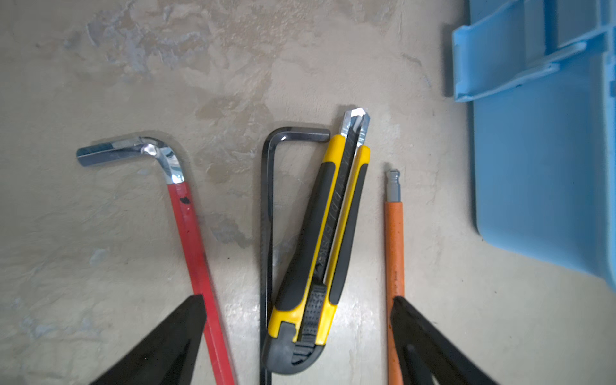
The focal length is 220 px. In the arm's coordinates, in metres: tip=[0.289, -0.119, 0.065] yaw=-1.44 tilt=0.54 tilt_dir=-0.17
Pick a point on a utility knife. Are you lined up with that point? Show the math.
Utility knife: pixel (326, 233)
Going straight down, the gripper lands at: (283, 277)
Error right in the picture ~ 0.027 m
Error up in the picture ~ 0.025 m
Picture right, in the arm's axes = (cos(yaw), sin(yaw)) = (cos(-1.44), sin(-1.44)) = (0.130, -0.991)
Picture up, in the arm's axes = (-sin(yaw), cos(yaw)) = (0.991, 0.130)
Move = error right * picture right + error up * picture up = 0.027 * (0.130, -0.991) + 0.025 * (0.991, 0.130) = (0.028, -0.024) m
New position = tip + move = (0.289, -0.119) + (0.028, -0.024) = (0.317, -0.143) m
Length of the move = sqrt(0.028**2 + (-0.024)**2) = 0.037 m
Lined up (within 0.02 m)? 0.037 >= 0.02, so no
